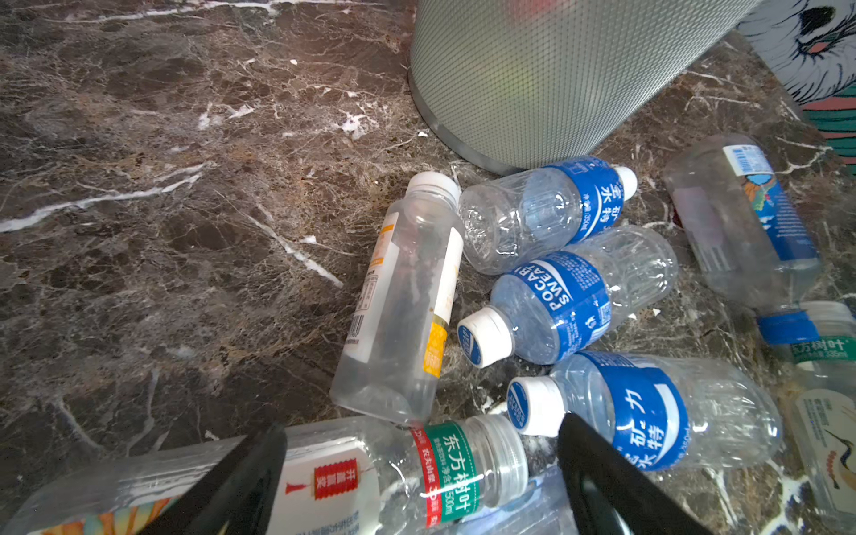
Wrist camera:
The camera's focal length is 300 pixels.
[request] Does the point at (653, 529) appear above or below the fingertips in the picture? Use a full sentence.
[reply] The point at (653, 529) appears below the fingertips in the picture.
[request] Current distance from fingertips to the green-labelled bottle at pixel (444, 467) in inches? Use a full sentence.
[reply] The distance separating the green-labelled bottle at pixel (444, 467) from the fingertips is 2.7 inches.
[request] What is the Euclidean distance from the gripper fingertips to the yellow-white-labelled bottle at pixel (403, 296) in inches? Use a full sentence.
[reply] The separation between the fingertips and the yellow-white-labelled bottle at pixel (403, 296) measures 3.2 inches.
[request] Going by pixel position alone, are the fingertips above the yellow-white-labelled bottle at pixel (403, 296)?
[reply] No.
